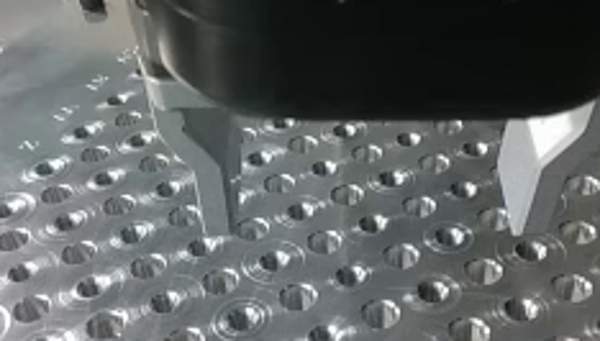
[INFO] distant one of pixel column 406, row 142, pixel column 293, row 262: pixel column 406, row 142
[INFO] viewer distance to pixel column 319, row 193 (cm): 21.4
[INFO] greater camera distance (pixel column 57, row 62, pixel column 16, row 216): pixel column 57, row 62
[INFO] depth at pixel column 365, row 165 (cm): 22.3
